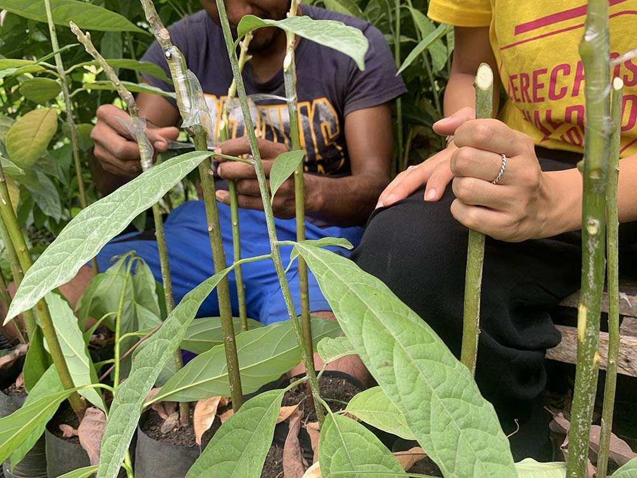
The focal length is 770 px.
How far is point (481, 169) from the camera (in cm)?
65.0
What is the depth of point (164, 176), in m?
0.55
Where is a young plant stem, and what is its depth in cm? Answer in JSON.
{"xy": [156, 206], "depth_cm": 71.8}
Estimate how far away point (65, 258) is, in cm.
53.0
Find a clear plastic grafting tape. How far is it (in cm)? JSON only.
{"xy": [197, 106], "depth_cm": 63.9}
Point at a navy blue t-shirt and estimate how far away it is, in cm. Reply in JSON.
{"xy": [314, 86], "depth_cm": 141.8}
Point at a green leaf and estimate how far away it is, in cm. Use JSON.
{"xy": [98, 229], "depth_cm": 53.1}
